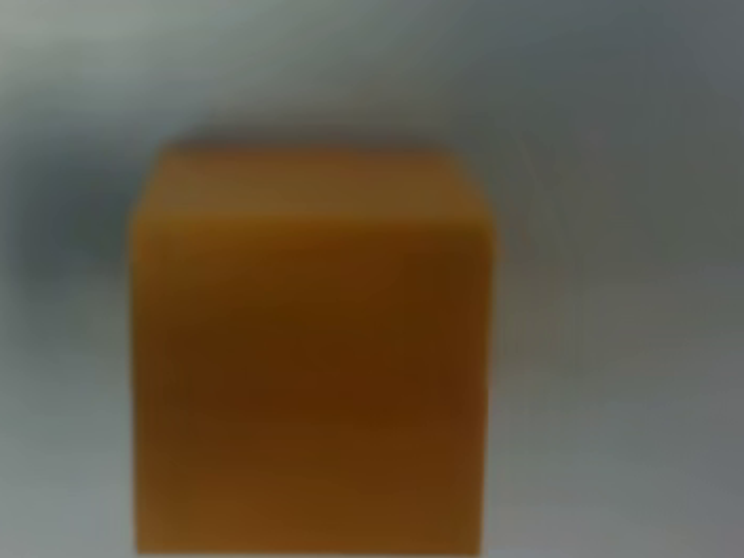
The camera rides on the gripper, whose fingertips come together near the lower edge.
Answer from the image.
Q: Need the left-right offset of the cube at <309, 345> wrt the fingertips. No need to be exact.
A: 6 millimeters to the right
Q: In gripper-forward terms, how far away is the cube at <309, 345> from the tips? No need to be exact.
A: 22 millimeters
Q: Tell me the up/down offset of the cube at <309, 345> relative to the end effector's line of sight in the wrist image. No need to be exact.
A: 10 millimeters up
